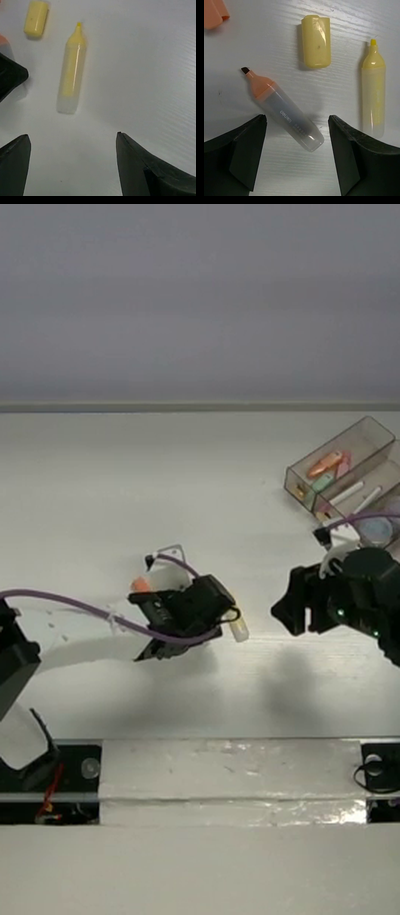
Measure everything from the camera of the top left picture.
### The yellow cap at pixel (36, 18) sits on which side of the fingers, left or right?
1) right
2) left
2

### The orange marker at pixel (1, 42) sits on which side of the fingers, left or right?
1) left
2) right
1

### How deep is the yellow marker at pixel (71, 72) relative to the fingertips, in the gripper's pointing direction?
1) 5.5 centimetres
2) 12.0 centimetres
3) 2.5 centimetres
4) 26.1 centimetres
2

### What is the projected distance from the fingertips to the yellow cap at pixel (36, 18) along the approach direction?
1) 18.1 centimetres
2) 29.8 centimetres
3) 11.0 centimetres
1

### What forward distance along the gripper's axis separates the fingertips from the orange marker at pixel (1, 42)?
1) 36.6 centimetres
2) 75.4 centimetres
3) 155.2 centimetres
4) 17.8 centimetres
4

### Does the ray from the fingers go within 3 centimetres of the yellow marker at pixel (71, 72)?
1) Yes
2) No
2

